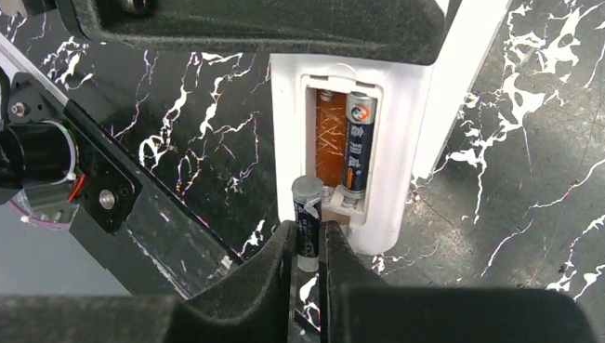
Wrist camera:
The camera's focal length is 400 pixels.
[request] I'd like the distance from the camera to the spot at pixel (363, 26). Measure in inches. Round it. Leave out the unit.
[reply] 4
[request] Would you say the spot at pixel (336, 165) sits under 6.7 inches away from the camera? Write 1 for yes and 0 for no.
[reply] 1
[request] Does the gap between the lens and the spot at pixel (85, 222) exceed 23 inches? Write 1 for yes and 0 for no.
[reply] 0
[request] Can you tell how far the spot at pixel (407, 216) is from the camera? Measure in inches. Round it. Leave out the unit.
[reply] 12
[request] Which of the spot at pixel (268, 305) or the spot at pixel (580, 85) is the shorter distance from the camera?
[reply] spot at pixel (268, 305)
